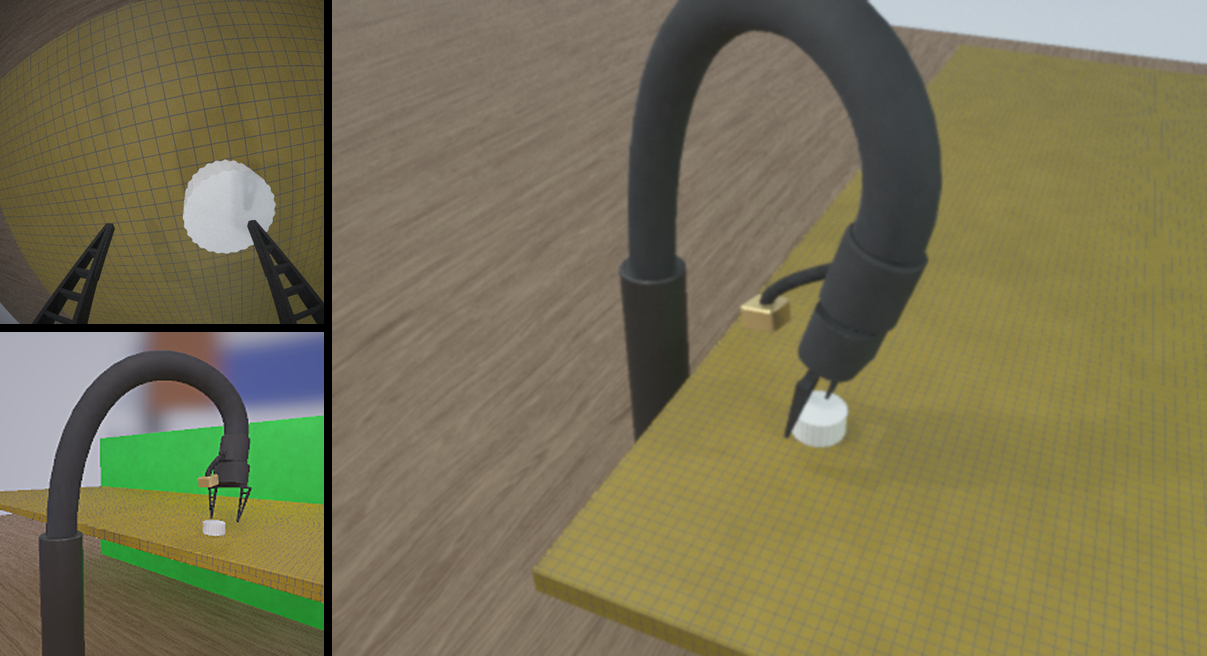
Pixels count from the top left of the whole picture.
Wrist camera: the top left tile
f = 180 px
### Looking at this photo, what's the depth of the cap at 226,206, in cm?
9.6 centimeters

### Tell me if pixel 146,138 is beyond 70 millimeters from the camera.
Yes

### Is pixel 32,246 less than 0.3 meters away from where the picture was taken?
Yes

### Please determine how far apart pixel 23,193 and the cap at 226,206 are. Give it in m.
0.197 meters

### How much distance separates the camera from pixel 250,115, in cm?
11.0 centimeters

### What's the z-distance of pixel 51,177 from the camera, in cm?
14.5 centimeters

